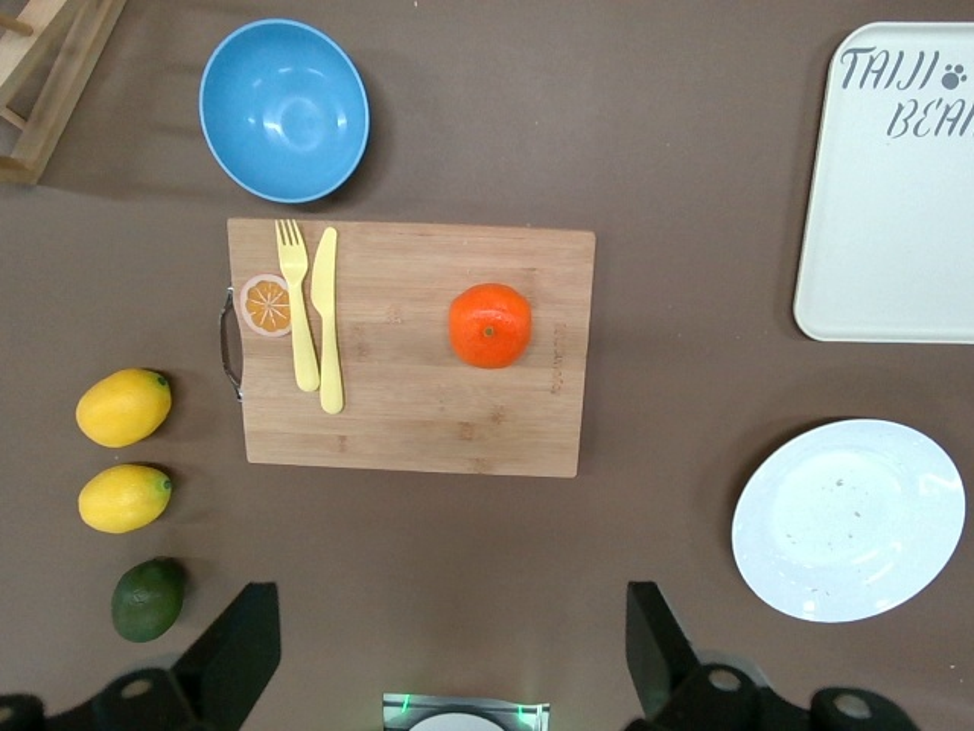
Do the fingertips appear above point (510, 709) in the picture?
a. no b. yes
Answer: b
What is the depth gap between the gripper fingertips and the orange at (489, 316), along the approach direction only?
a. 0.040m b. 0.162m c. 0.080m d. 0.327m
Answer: d
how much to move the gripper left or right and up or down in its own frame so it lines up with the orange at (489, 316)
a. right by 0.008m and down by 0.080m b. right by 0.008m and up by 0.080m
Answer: b
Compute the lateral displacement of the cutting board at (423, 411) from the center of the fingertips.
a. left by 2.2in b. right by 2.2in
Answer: a
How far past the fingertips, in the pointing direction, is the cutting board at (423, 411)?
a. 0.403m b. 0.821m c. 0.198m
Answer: a
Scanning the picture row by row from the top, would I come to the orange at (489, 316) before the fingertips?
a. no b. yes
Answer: b
